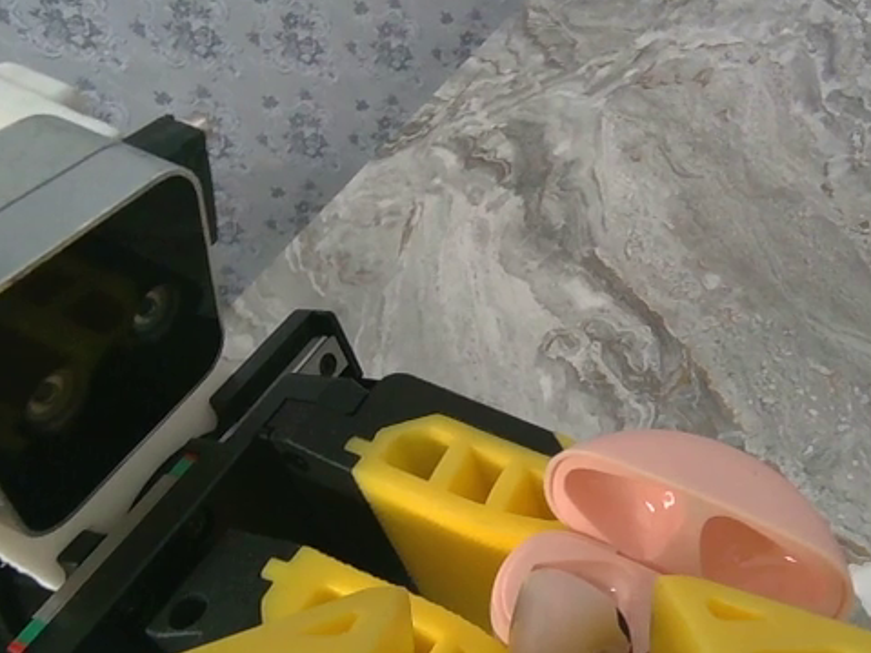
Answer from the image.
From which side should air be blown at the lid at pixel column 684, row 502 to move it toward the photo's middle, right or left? right
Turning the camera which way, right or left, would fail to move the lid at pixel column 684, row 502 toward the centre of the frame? left
